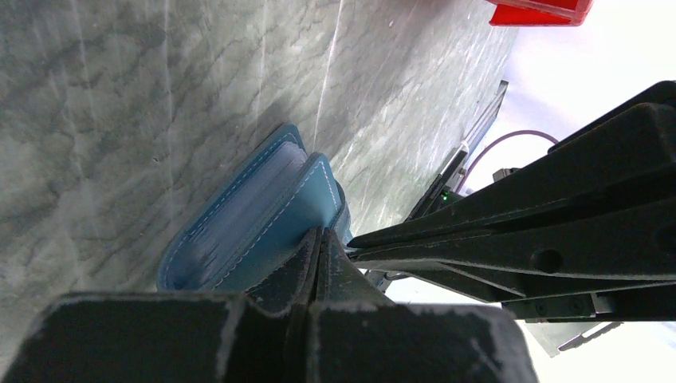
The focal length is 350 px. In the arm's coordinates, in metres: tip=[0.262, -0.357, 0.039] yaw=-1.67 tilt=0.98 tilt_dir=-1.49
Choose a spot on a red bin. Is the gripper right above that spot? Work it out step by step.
Red bin: at (550, 16)
Spot straight below the gripper: (274, 207)
Gap right in the picture ≈ 0.166 m
Gap up in the picture ≈ 0.058 m
Picture right, in the arm's axes = (cos(yaw), sin(yaw)) = (cos(-1.67), sin(-1.67)) = (-0.099, -0.995)
Picture up, in the arm's axes = (-sin(yaw), cos(yaw)) = (0.995, -0.099)
Move = gap right × picture right + gap up × picture up = 0.166 × (-0.099, -0.995) + 0.058 × (0.995, -0.099) = (0.041, -0.171) m
Target = tip + move = (0.262, -0.357) + (0.041, -0.171) = (0.303, -0.528) m
Distance to move = √(0.041² + (-0.171)²) = 0.176 m
Lined up (within 0.02 m)? 0.176 ≥ 0.02, so no
